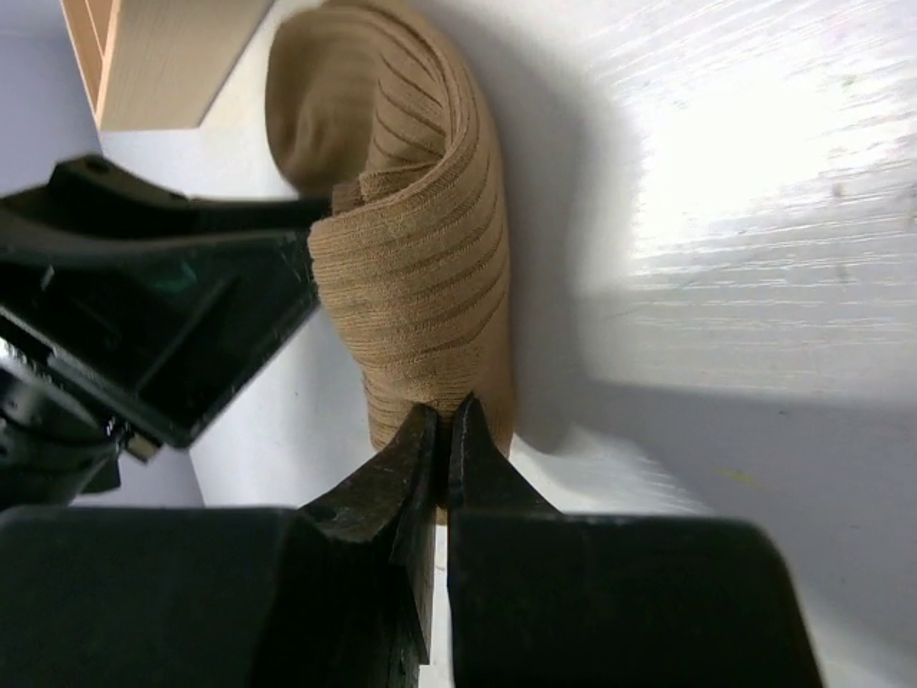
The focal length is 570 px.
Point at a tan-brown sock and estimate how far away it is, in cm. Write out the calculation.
Position in the image: (380, 125)
Edges: (315, 261), (503, 197)
Size in pixels = sqrt((503 - 315)**2 + (261 - 197)**2) = 199 px
True size ~ 4.6 cm
Distance = focal length * true size / size in pixels = 570 * 4.6 / 199 = 13.2 cm
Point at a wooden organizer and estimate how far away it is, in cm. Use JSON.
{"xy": [158, 58], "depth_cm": 25.5}
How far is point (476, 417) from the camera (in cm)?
12.6
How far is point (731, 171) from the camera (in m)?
0.10
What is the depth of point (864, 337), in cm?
9.1
